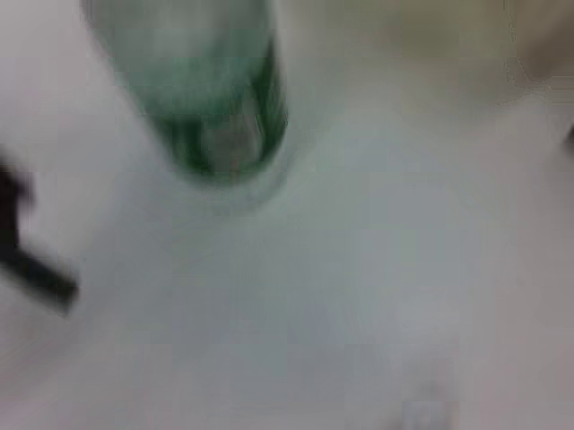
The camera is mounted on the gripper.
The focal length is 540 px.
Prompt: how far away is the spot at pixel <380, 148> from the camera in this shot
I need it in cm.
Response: Approx. 25.4 cm.

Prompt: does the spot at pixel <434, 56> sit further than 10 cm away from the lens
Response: Yes.

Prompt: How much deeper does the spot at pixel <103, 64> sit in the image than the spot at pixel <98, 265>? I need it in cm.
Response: Approx. 4.1 cm.

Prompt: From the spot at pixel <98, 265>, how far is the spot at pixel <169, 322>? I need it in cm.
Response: Approx. 4.4 cm.

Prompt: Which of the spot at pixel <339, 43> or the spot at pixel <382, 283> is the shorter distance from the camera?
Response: The spot at pixel <382, 283>.

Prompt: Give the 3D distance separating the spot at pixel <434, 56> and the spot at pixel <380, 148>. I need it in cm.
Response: Approx. 5.6 cm.

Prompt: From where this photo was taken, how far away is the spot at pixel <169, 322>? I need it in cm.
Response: Approx. 23.6 cm.

